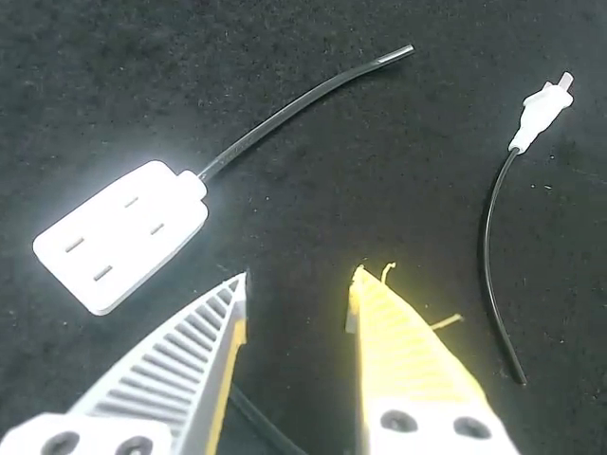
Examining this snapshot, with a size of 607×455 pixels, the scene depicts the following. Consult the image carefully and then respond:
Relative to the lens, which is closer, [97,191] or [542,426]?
[97,191]

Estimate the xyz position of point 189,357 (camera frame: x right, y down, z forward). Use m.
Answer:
(-0.022, 0.029, 0.092)

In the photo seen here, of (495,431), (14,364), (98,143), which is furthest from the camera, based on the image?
(98,143)

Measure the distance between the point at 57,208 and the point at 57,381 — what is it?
0.178 feet

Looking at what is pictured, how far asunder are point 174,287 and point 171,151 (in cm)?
5.0

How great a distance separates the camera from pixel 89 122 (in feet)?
0.50

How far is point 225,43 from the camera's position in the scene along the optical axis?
17.8 cm

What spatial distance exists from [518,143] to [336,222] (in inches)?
4.82

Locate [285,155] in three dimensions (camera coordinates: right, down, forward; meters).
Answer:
(-0.003, -0.028, 0.181)

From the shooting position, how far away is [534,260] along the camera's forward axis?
223 millimetres

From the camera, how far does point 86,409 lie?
76 mm

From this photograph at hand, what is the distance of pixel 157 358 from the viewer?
9.0 cm

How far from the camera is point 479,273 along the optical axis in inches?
8.21

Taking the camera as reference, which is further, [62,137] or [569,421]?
[569,421]

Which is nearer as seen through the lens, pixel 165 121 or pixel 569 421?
pixel 165 121

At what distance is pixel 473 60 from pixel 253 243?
165 millimetres

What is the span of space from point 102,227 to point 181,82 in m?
0.07

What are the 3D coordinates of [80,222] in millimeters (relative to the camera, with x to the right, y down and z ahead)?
(-63, 0, 128)

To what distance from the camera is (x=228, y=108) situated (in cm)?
17.3

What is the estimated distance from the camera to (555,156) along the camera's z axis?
0.25 m

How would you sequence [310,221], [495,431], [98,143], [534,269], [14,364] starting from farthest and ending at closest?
1. [534,269]
2. [310,221]
3. [98,143]
4. [14,364]
5. [495,431]

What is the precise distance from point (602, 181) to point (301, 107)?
19.8 centimetres

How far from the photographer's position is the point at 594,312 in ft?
0.74
